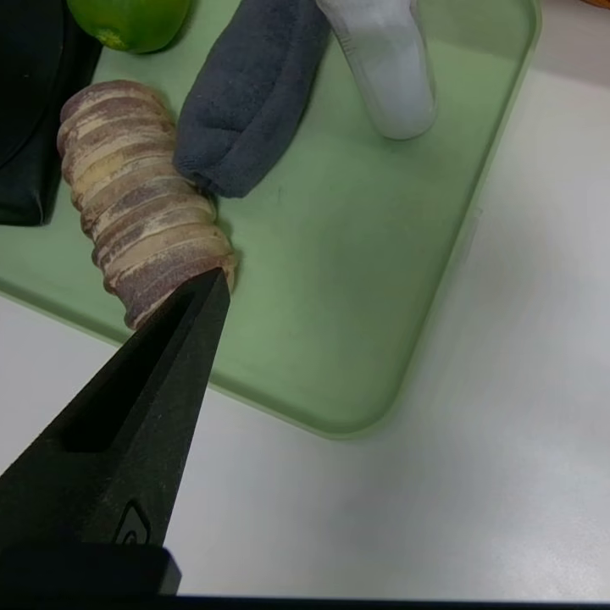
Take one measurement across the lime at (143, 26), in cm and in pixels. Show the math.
True size ≈ 5.3 cm
Endpoints: (80, 26), (180, 26)
Size in the image = 180 - 80 = 100 px
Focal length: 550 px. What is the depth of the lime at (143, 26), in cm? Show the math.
Distance from the camera = focal length × true size / size in the image = 550 × 5.3 / 100 = 29.1 cm
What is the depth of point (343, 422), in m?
0.290
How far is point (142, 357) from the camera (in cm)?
9.1
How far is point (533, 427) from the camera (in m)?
0.275
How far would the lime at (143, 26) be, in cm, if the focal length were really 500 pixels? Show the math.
Distance from the camera = focal length × true size / size in the image = 500 × 5.3 / 100 = 26.5 cm
